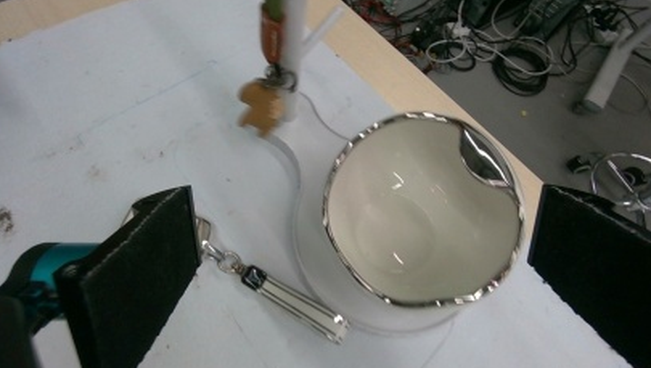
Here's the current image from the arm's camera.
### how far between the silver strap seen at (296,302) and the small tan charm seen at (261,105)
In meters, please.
I get 0.153 metres.

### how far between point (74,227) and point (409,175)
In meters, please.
I get 0.266 metres.

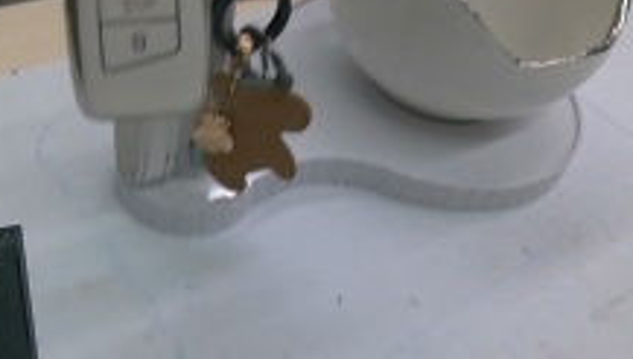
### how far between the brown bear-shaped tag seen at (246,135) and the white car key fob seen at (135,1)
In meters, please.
I get 0.061 metres.

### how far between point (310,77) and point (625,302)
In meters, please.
I get 0.172 metres.

